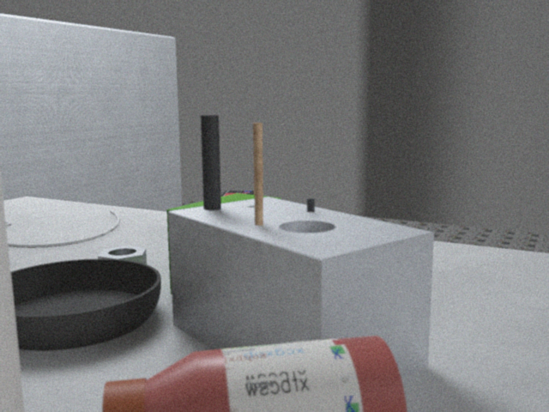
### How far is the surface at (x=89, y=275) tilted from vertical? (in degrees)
~14 deg

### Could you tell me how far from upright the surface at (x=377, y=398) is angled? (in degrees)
~32 deg

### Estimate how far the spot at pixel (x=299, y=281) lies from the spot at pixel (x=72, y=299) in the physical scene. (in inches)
~7.8 inches

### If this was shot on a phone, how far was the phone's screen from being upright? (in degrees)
~11 deg

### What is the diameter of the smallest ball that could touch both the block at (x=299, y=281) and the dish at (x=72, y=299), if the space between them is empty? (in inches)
~0.4 inches

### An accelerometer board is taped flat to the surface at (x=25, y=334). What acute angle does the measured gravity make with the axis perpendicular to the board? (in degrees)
~78 deg

